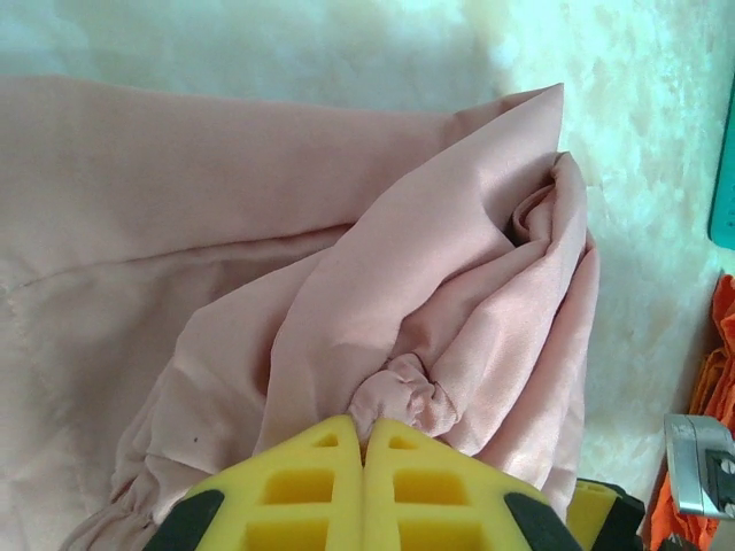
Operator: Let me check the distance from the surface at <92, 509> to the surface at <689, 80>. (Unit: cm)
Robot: That's roughly 48.7 centimeters.
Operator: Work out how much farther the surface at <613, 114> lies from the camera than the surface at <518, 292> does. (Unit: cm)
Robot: Depth difference is 17.6 centimeters.
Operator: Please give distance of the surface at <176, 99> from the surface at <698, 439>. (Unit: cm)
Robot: Roughly 26.4 centimeters.
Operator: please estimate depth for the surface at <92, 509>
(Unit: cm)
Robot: Around 15.9 centimeters.
